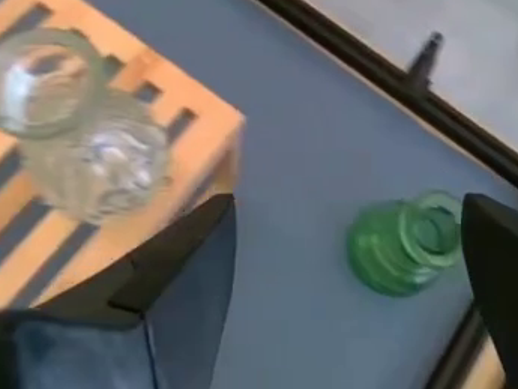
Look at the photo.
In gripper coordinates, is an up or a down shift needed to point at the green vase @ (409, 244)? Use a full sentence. In the gripper frame, pointing straight at the green vase @ (409, 244) requires the gripper to move down.
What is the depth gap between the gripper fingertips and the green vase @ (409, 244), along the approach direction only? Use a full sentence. The remaining forward travel before the fingers are even with the green vase @ (409, 244) is 161mm.
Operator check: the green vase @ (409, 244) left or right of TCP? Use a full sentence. The side of the gripper that the green vase @ (409, 244) is on is the right.
